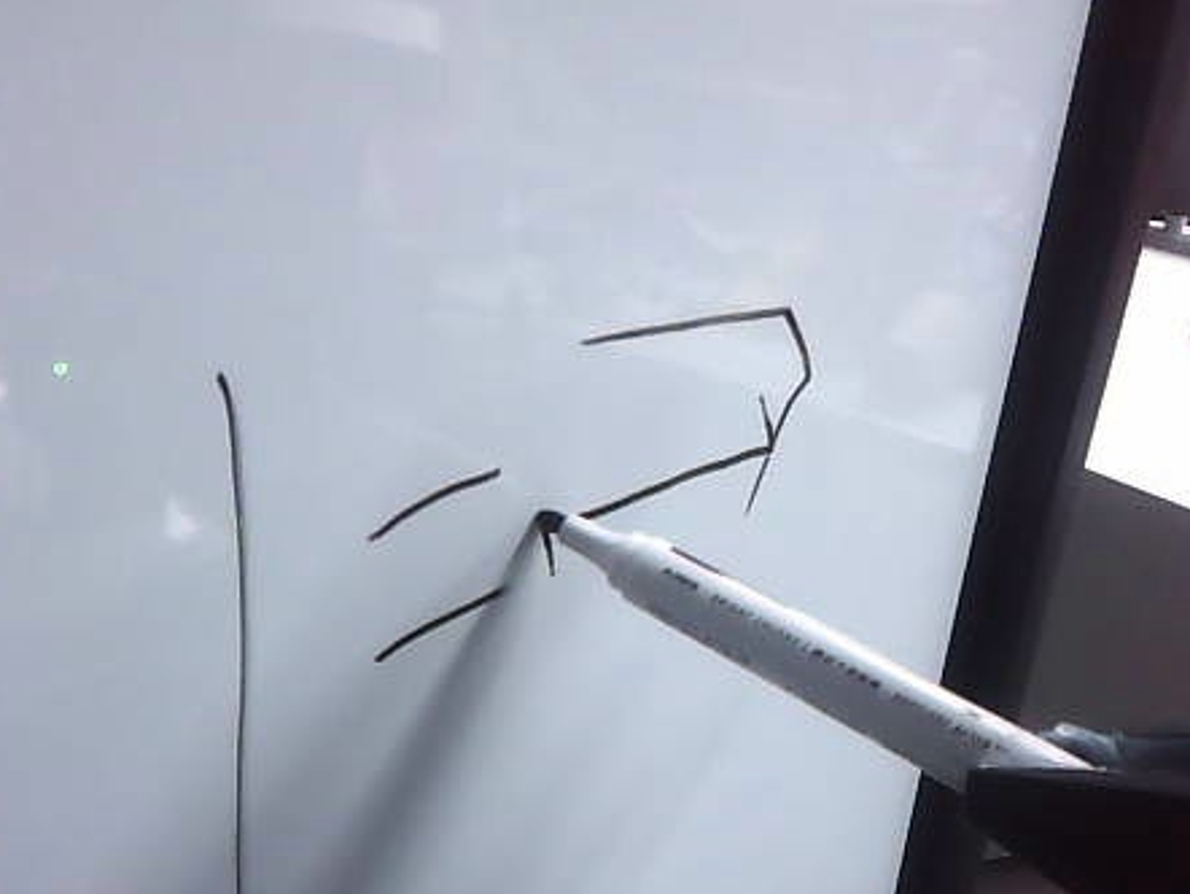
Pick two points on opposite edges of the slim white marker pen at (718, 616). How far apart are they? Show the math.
Physical span ≈ 10.8 cm
Edge pixels: (540, 523), (1002, 766)
Span in the image = sqrt((1002 - 540)^2 + (766 - 523)^2) = 522 px
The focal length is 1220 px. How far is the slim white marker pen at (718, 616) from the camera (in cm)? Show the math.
Distance from the camera = focal length * physical span / span in the image = 1220 * 10.8 / 522 = 25.2 cm
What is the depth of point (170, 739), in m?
0.221
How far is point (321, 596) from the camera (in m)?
0.232
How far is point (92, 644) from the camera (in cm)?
20.3
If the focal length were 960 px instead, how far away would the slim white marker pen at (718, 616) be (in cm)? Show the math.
Distance from the camera = focal length * physical span / span in the image = 960 * 10.8 / 522 = 19.9 cm
